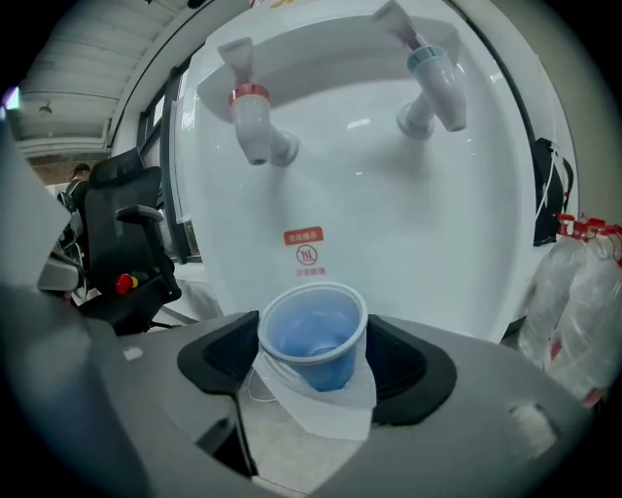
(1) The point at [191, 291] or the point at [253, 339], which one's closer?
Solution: That's the point at [253, 339].
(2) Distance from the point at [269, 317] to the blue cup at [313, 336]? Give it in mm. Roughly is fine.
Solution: I get 36 millimeters.
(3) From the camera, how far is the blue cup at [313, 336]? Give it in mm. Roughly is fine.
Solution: Roughly 99 millimeters from the viewpoint.
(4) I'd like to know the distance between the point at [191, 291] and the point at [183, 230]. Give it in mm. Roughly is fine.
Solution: ~767 millimeters
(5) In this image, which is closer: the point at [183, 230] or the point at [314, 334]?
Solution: The point at [314, 334] is nearer.
